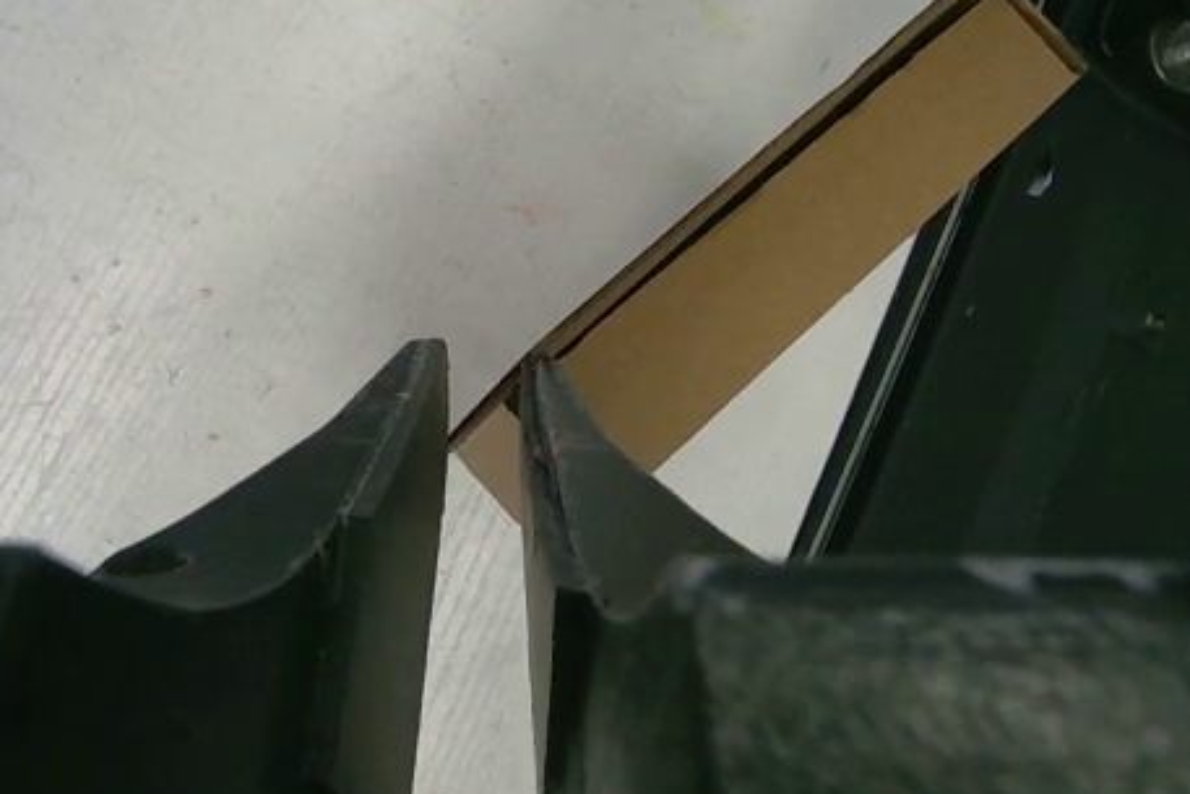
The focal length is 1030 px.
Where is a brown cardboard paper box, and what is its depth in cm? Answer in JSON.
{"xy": [785, 238], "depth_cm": 18.0}
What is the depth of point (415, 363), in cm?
13.3
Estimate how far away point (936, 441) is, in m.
0.339
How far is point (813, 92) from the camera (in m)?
0.346
